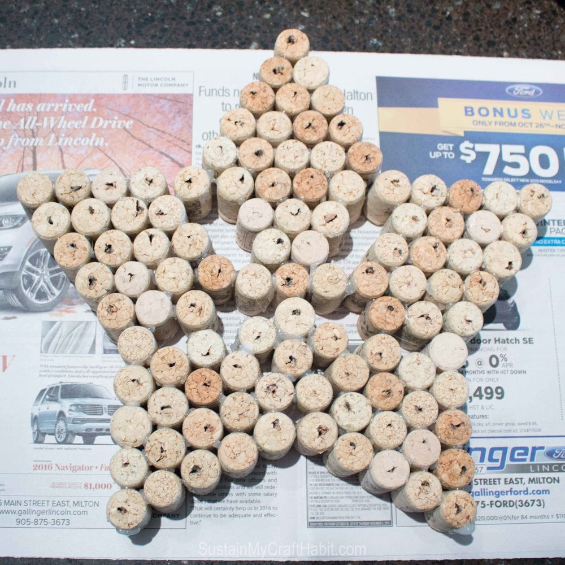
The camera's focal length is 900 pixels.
need width of the wine cork located at column 233, row 192
Report lengths in centimeters. Answer: 2.1
From the camera, how far is the wine cork located at column 233, row 192 (centimeters)? Answer: 55.5
